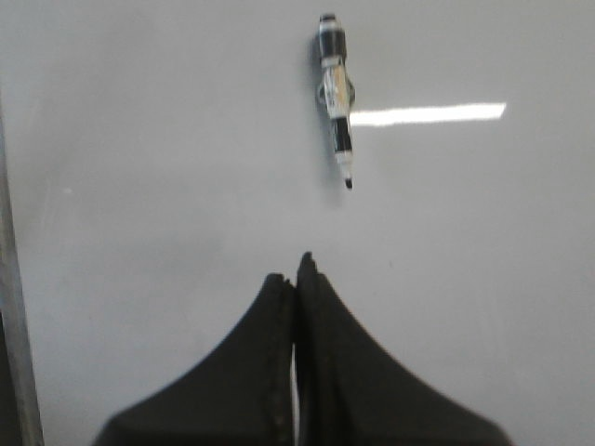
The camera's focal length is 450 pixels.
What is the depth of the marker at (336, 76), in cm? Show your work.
Real span ~ 10.6 cm
Edges: (336, 19), (336, 161)
Apparent span = 161 - 19 = 142 px
Depth = focal length * real span / apparent span = 450 * 10.6 / 142 = 33.6 cm
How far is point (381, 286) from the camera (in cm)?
39.1
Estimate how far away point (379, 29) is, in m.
0.368
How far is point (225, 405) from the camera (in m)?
0.061
